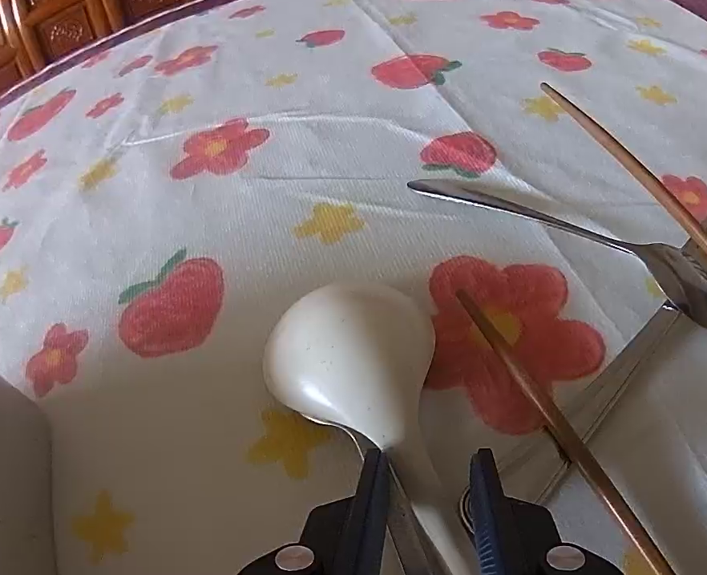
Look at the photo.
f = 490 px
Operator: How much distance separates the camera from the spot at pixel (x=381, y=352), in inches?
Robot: It's roughly 5.1 inches from the lens.
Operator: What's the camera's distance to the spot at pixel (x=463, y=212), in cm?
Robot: The depth is 19.6 centimeters.
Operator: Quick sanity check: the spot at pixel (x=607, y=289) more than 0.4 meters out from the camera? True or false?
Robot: false
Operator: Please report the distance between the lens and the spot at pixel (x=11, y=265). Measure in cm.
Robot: I'd say 23.8 centimeters.
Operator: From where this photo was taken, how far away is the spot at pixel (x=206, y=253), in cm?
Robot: That's 20.6 centimeters.
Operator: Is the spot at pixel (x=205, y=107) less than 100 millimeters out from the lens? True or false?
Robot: false
